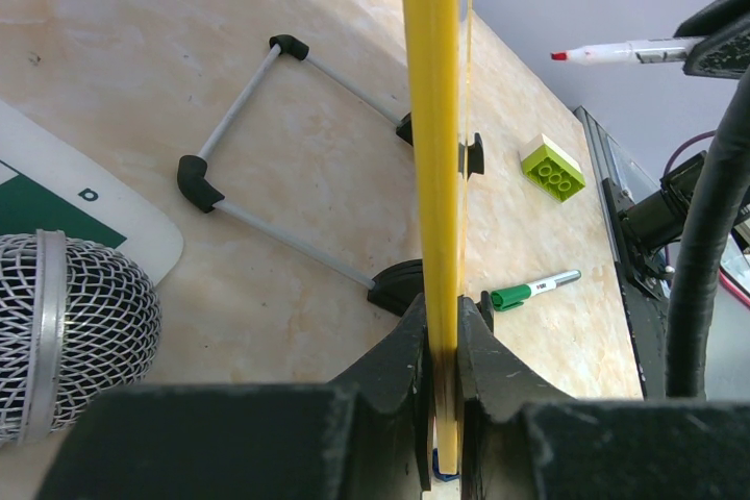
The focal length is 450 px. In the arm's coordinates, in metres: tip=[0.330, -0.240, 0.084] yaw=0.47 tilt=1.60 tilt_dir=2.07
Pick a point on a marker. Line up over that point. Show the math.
Marker: at (507, 297)
Where the gripper would land: (338, 385)
Offset right in the image ≈ 0.107 m
Offset up in the image ≈ 0.094 m
Image right, in the arm's axes = (cos(yaw), sin(yaw)) = (cos(0.47), sin(0.47)) = (0.892, 0.453)
Image up, in the arm's axes = (-sin(yaw), cos(yaw)) = (-0.453, 0.892)
Move = offset right × image right + offset up × image up = 0.107 × (0.892, 0.453) + 0.094 × (-0.453, 0.892) = (0.053, 0.132) m
Goal = tip + move = (0.330, -0.240) + (0.053, 0.132) = (0.383, -0.108) m
Distance to move = √(0.053² + 0.132²) = 0.142 m
Lined up before moving (within 0.02 m)? 0.142 ≥ 0.02, so no
